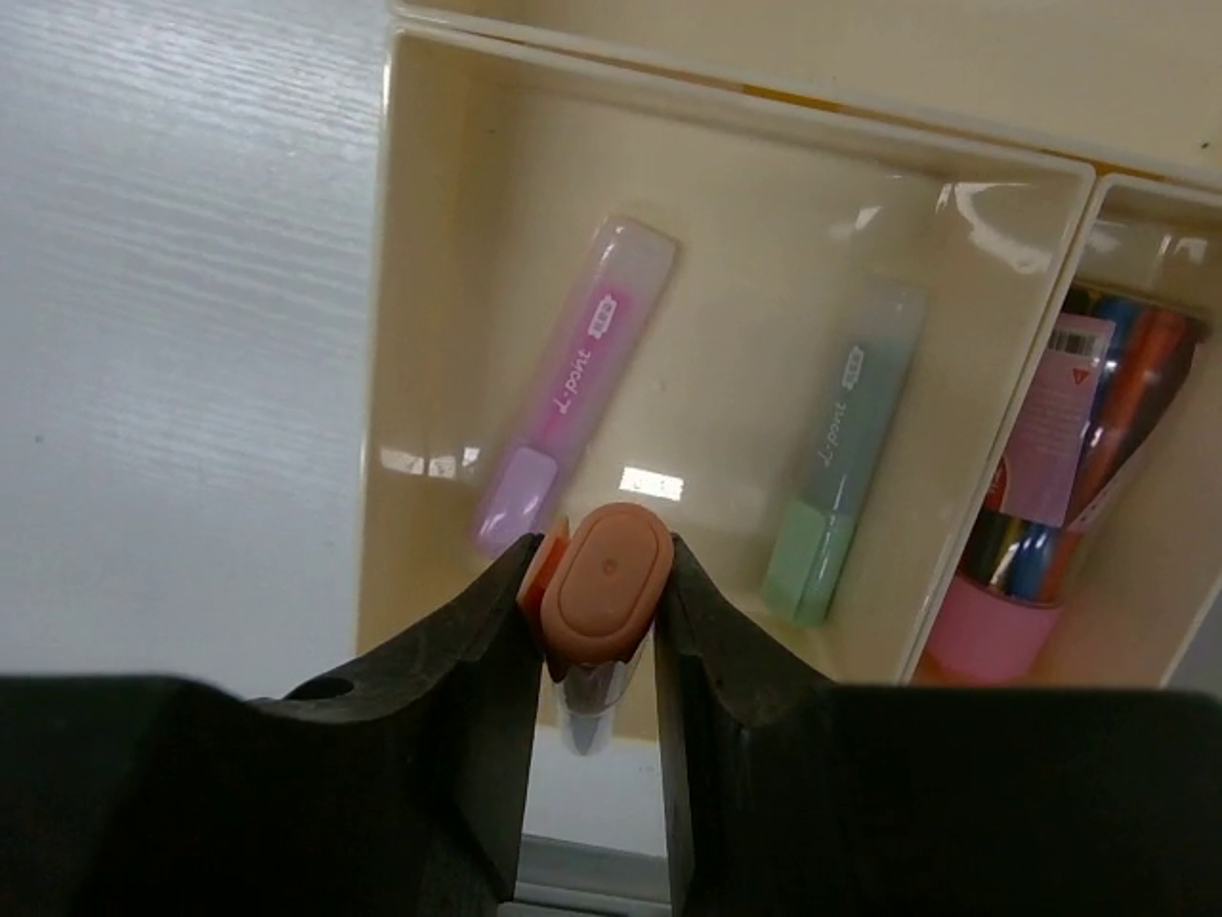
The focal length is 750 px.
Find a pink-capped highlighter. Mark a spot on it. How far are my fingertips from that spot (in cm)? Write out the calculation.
Where the fingertips would meet: pixel (598, 549), depth ≈ 14.9 cm
Pink-capped highlighter: pixel (617, 291), depth ≈ 22.5 cm
Ahead = object depth − fingertip depth = 22.5 − 14.9 = 7.6 cm
Right of the fingertips ≈ 0.3 cm
Down from the fingertips ≈ -6.7 cm
Straight-line distance = √(ahead² + right² + down²) = √(7.6² + 0.3² + (-6.7)²) = 10.1 cm
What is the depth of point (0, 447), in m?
0.248
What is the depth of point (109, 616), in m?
0.273
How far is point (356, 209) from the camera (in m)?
0.223
